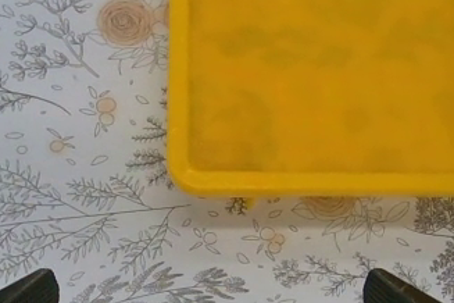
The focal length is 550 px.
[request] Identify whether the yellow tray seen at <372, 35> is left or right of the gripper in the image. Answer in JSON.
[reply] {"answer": "right"}
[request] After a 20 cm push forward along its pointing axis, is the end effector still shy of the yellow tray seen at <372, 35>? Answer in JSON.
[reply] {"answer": true}
